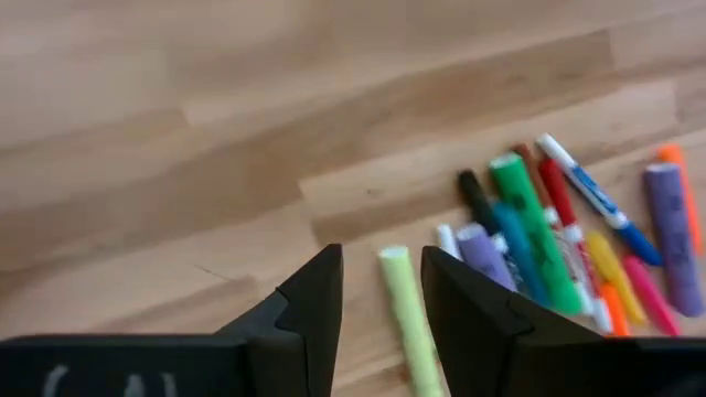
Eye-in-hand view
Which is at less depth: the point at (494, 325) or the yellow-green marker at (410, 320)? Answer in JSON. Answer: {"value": "point at (494, 325)"}
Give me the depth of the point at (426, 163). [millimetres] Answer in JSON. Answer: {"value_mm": 222}
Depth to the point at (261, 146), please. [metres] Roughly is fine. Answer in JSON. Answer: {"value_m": 0.20}
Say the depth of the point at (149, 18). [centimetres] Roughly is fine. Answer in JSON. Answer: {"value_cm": 18}
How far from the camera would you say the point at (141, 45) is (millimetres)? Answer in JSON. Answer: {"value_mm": 178}
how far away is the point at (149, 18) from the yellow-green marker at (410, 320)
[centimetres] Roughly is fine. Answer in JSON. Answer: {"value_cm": 22}
